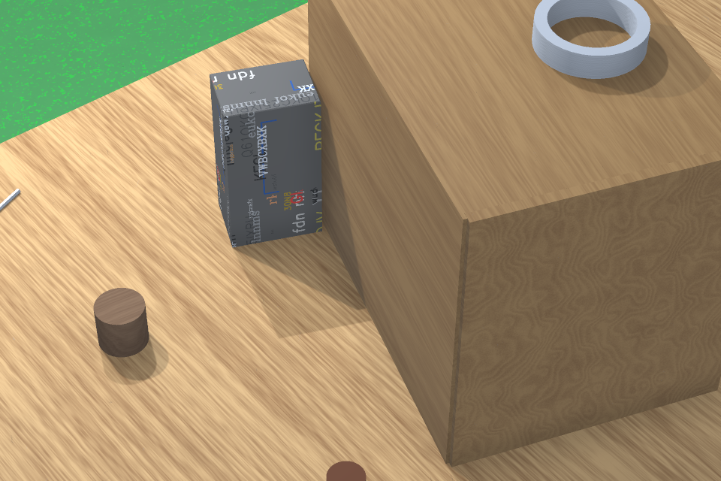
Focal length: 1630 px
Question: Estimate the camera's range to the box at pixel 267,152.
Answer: Roughly 1.55 meters

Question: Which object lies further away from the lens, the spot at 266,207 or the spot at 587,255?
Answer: The spot at 266,207

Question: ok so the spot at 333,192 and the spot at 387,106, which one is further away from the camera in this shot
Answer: The spot at 333,192

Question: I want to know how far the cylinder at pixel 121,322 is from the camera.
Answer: Roughly 1.49 meters

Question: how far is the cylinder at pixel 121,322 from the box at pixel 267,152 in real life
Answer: Roughly 0.22 meters

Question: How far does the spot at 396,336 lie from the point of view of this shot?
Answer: Roughly 1.49 meters

